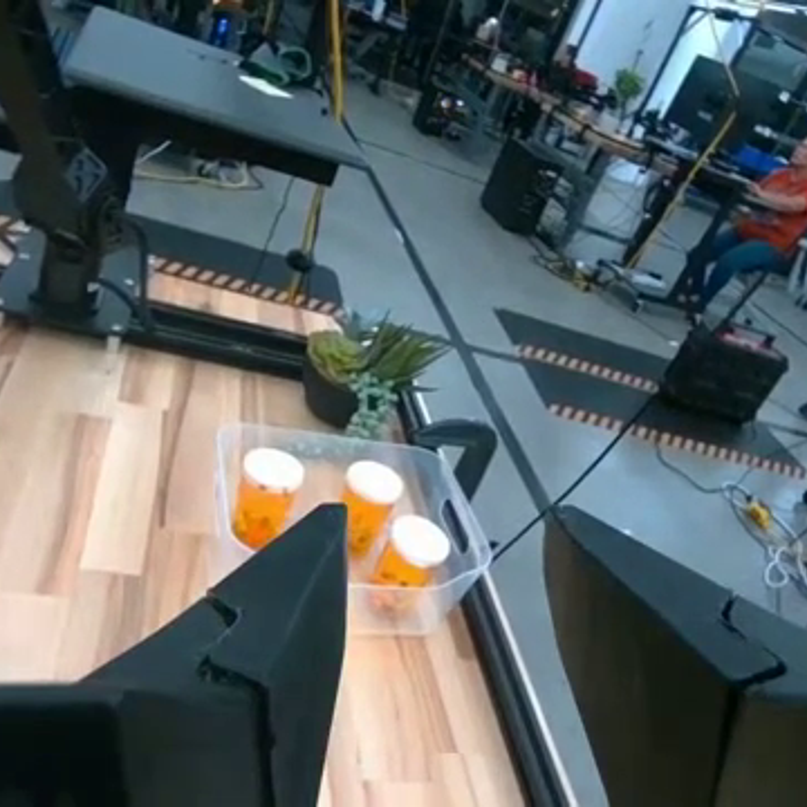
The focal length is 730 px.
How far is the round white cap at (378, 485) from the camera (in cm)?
59.5
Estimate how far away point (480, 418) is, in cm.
280.3
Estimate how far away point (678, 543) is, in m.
2.565
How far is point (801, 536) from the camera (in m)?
2.949
